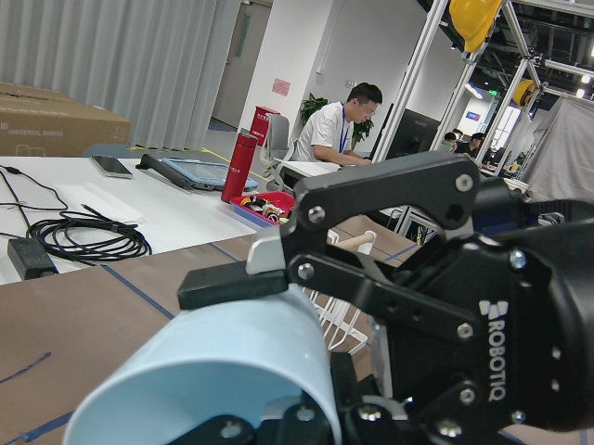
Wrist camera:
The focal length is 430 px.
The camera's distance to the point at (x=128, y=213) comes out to 1.056 m.
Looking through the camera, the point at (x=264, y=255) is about 0.148 m away.
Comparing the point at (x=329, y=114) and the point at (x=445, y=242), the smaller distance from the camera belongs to the point at (x=445, y=242).
